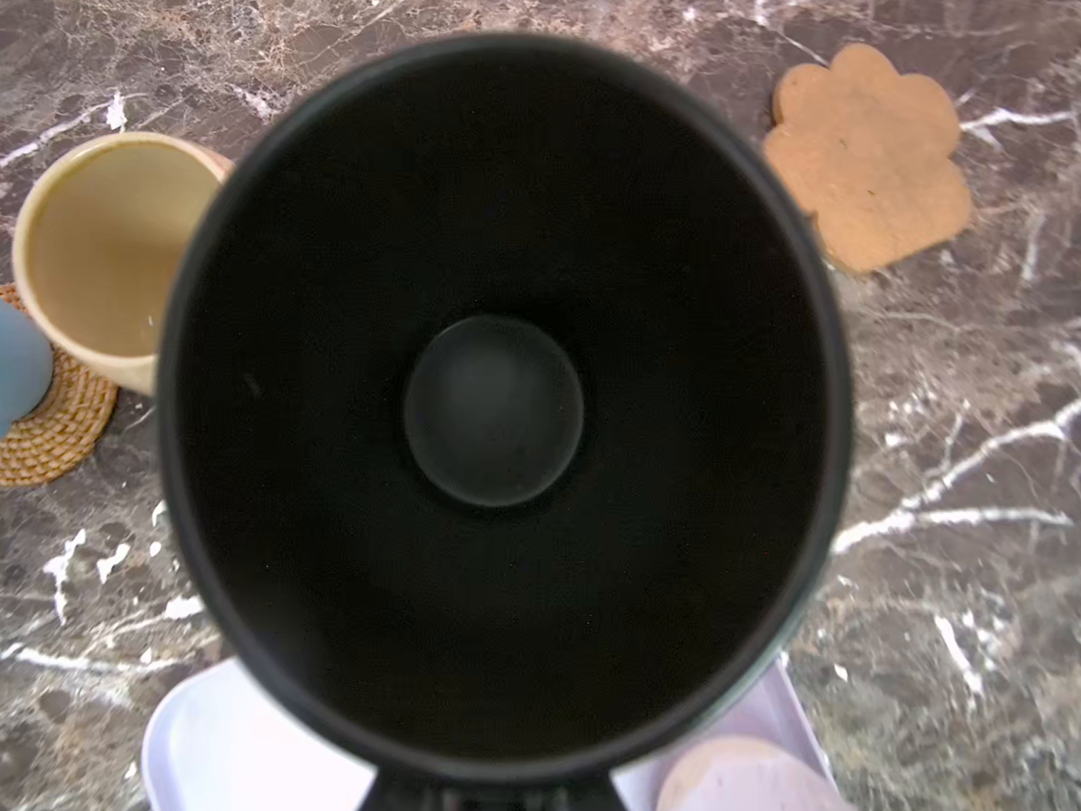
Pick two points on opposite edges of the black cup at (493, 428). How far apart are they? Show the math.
Real size ≈ 8.7 cm
Edges: (161, 432), (850, 424)
Size in pixels = √((850 − 161)² + (432 − 424)²) = 689 px
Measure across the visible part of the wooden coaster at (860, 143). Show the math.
Real size ≈ 11.4 cm
Edges: (831, 62), (910, 253)
Size in pixels = √((910 − 831)² + (253 − 62)²) = 207 px
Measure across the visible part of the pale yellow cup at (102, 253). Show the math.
Real size ≈ 8.2 cm
Edges: (68, 351), (145, 133)
Size in pixels = √((145 − 68)² + (351 − 133)²) = 231 px
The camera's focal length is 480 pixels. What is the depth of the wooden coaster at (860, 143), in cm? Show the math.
Distance from the camera = focal length × real size ÷ size in pixels = 480 × 11.4 ÷ 207 = 26.4 cm
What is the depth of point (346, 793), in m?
0.242
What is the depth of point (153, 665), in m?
0.252
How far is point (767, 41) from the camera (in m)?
0.290
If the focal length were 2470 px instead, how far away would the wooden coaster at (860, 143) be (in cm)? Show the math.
Distance from the camera = focal length × real size ÷ size in pixels = 2470 × 11.4 ÷ 207 = 136.0 cm
